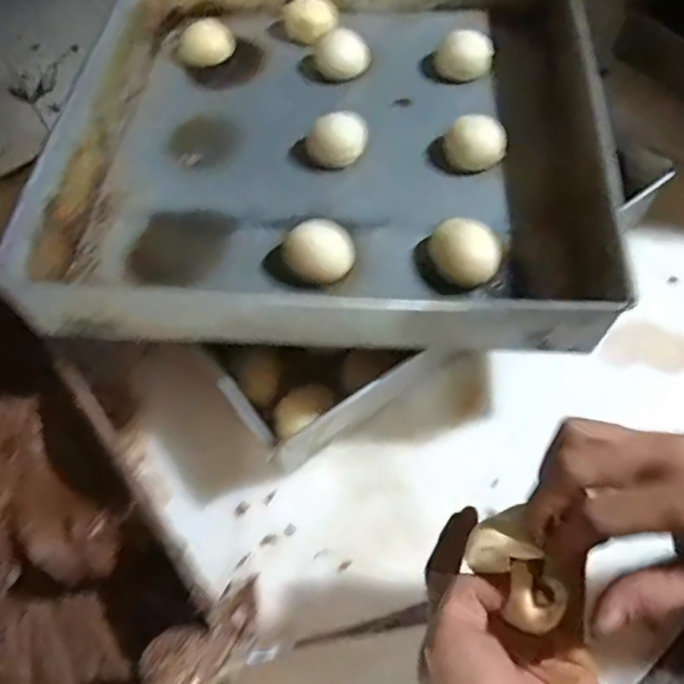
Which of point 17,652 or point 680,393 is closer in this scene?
point 17,652

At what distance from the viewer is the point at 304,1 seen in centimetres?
59.1

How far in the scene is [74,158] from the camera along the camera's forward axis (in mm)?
484

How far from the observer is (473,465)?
0.463 meters

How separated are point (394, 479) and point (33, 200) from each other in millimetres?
336

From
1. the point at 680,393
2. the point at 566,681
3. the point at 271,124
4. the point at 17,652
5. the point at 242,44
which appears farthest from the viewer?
the point at 242,44

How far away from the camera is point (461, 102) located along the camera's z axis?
21.40 inches

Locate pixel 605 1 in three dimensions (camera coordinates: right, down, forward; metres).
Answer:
(0.285, -0.368, 0.628)

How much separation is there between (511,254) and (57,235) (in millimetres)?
347

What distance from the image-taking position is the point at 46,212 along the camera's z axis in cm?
44.6

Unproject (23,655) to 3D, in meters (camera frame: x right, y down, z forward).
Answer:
(-0.213, 0.210, 0.417)

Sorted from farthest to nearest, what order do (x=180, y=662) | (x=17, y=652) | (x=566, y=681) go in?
(x=17, y=652)
(x=180, y=662)
(x=566, y=681)

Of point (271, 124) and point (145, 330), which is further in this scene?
point (271, 124)

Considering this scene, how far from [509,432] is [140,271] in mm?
321

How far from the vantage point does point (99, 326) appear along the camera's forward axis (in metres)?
0.422

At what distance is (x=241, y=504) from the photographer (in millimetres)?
461

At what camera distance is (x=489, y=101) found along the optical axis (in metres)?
0.550

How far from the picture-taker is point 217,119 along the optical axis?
56.2 centimetres

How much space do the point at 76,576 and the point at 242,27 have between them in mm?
533

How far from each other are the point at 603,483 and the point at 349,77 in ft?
1.497

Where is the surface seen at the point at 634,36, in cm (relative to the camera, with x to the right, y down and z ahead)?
(31.2, -32.6, 61.9)

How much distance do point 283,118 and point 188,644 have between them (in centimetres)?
43.7

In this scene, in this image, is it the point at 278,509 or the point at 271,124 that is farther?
the point at 271,124
